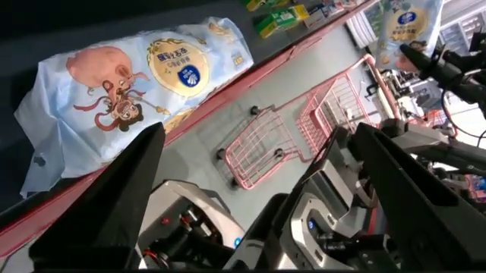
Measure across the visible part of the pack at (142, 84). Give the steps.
Real size ~ 23.2 cm
Opposite edges: (25, 133), (245, 43)
Size in pixels = sqrt((245 - 25)**2 + (133 - 43)**2) = 238 px
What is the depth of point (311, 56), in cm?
297.4
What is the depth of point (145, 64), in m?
0.201
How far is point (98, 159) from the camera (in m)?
0.162
